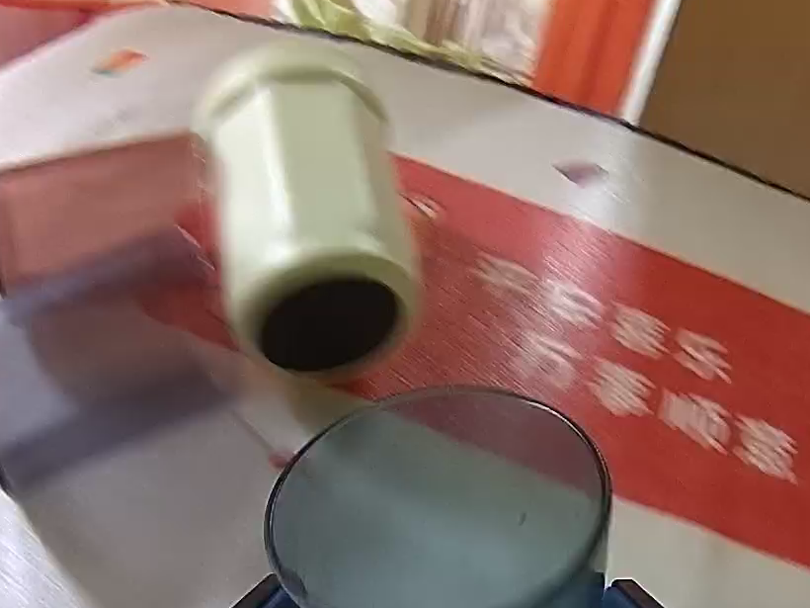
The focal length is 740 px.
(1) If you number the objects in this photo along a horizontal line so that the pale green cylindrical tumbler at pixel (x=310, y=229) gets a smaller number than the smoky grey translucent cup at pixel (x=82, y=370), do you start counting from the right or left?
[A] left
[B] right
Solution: B
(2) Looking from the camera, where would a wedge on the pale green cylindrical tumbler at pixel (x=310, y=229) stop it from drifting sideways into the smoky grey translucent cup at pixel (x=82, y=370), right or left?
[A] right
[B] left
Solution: B
